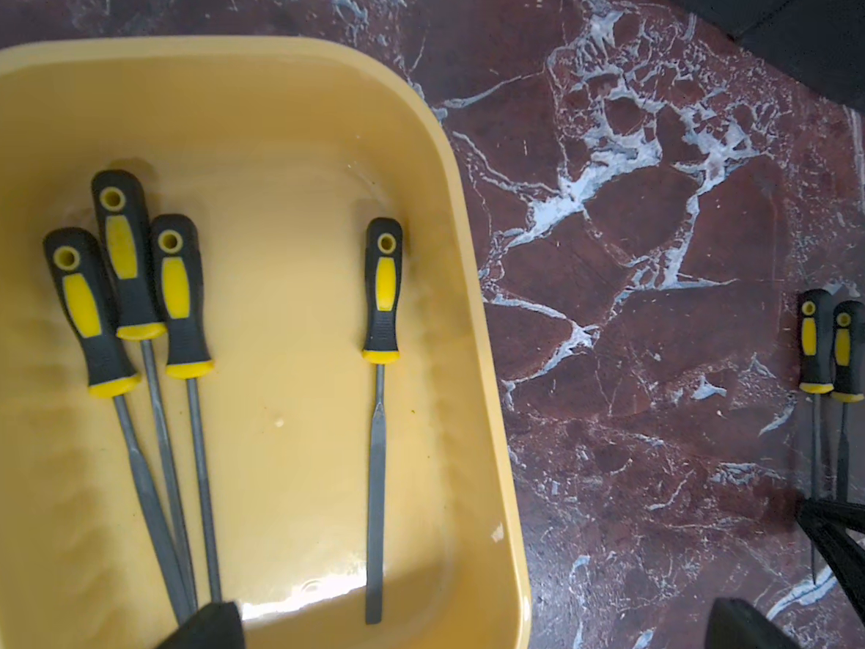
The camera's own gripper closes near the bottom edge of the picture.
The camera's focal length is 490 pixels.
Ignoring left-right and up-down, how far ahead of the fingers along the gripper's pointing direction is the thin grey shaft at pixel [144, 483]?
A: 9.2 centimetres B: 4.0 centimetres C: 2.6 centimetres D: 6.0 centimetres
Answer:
A
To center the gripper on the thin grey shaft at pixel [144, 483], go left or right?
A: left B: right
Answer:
A
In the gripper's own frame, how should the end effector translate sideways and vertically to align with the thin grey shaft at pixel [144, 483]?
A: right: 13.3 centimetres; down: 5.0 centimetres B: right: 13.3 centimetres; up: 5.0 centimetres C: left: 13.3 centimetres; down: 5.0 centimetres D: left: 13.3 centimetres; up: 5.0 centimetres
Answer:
C
